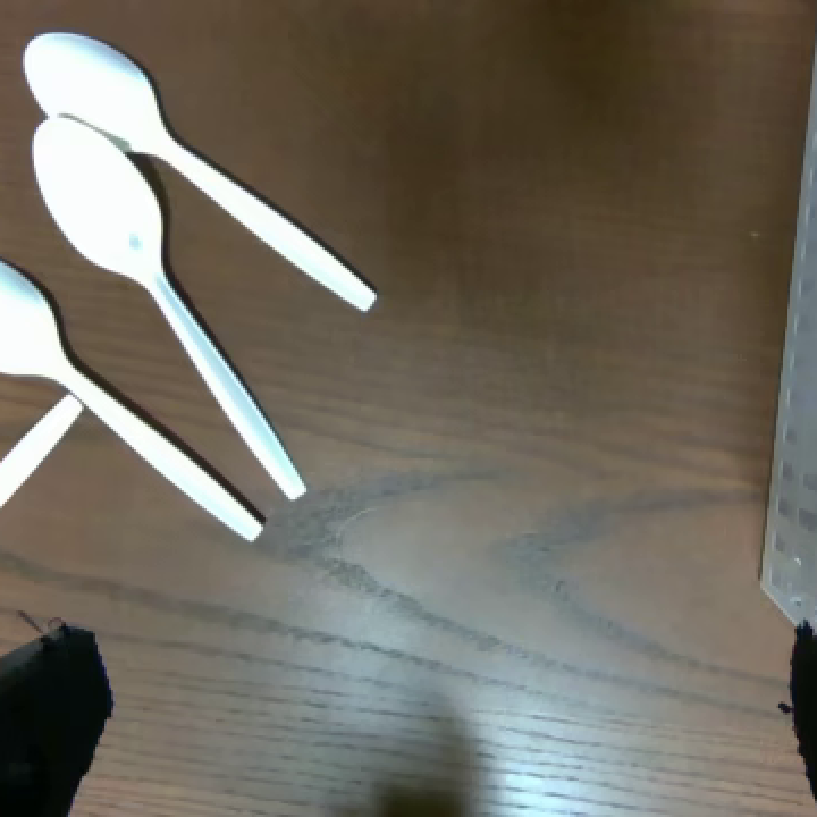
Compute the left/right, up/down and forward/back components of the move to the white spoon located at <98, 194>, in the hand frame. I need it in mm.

left: 130mm, up: 23mm, forward: 216mm

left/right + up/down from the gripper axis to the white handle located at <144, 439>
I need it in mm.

left: 116mm, down: 66mm

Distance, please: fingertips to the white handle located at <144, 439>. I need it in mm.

228mm

